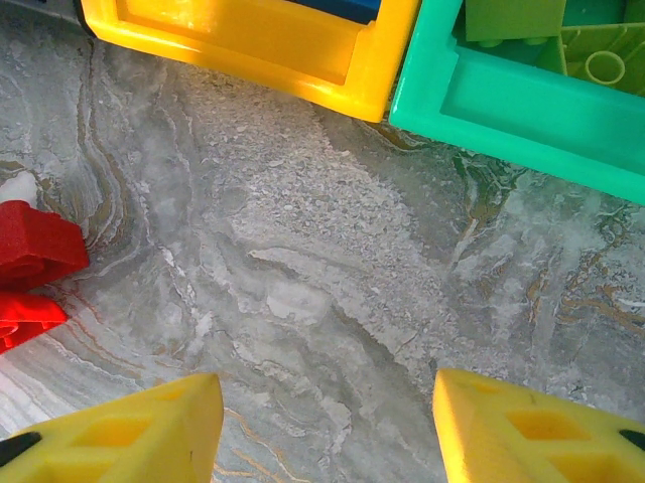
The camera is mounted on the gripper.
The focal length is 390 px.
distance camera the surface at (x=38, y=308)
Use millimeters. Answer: 146
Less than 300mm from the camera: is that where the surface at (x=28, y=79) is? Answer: yes
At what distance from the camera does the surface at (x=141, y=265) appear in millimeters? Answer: 161
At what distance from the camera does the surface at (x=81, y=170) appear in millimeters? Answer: 173
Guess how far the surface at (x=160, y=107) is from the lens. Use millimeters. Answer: 177
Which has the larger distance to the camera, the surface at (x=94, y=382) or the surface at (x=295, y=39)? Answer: surface at (x=94, y=382)
